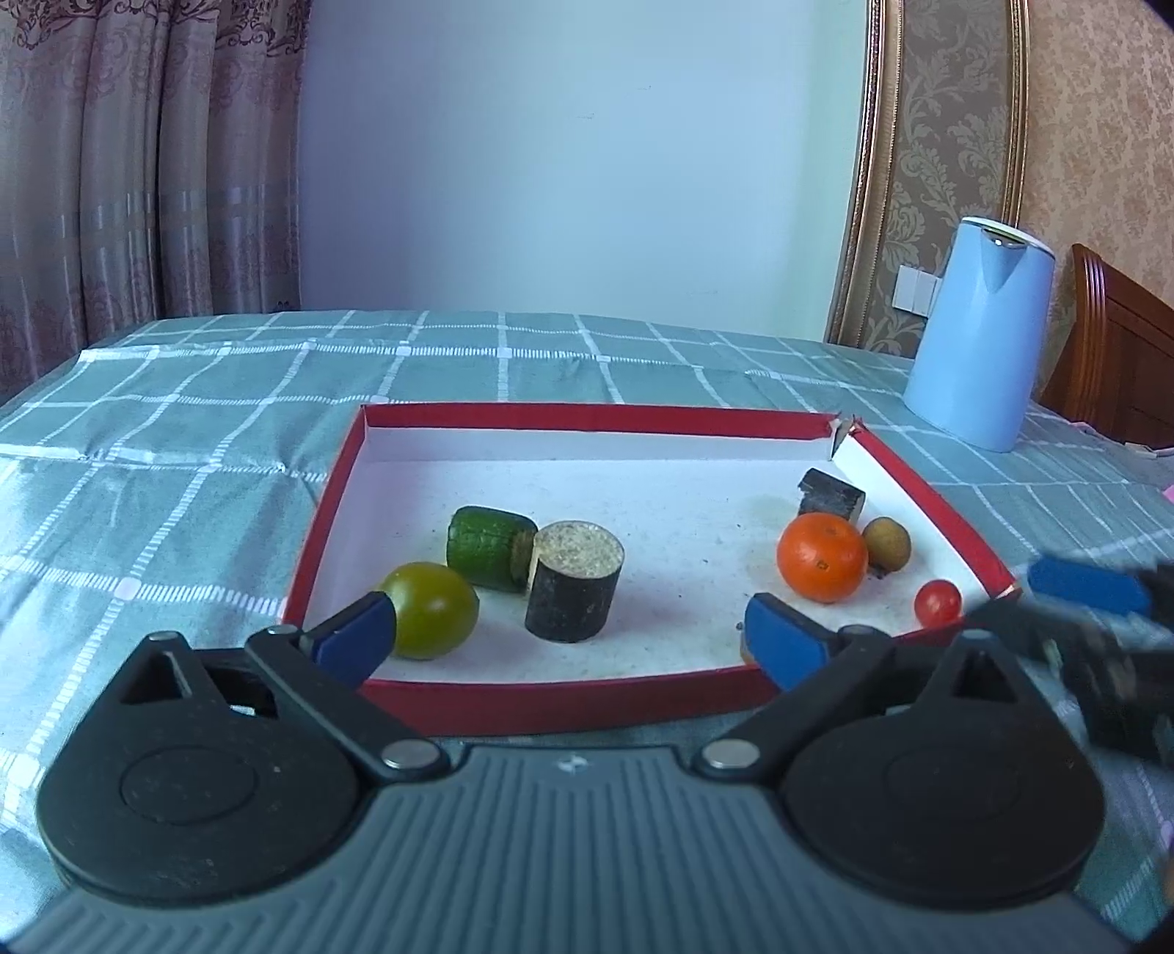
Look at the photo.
Reading the photo left to right like a line of English text, do you come to the blue kettle before or after the photo's centre?
[1] before
[2] after
2
Suppose a depth sensor read the dark cylinder at column 577, row 564 as exactly as far away as the blue kettle, and the reading for the blue kettle was accurate. Was the reading for the dark cylinder at column 577, row 564 too high or too low?
[1] too low
[2] too high
2
If tape were laid horizontally from the left edge of the picture, which would it reach only using more tape, the dark cylinder at column 577, row 564 or the blue kettle?
[1] the blue kettle
[2] the dark cylinder
1
In pixel coordinates where y counts downward from the top row, which of the blue kettle or the dark cylinder at column 577, row 564 has the smaller y value?
[1] the dark cylinder
[2] the blue kettle
2
To help a person at the camera spot the green tomato at column 434, row 601, should I tell them it's right or left of the small brown fruit at column 886, row 541?
[1] right
[2] left
2
For a viewer looking at a mirror reflection of this photo, which item sits on the left-hand side, the orange at column 821, row 555 or the green tomato at column 434, row 601?
[1] the green tomato
[2] the orange
2
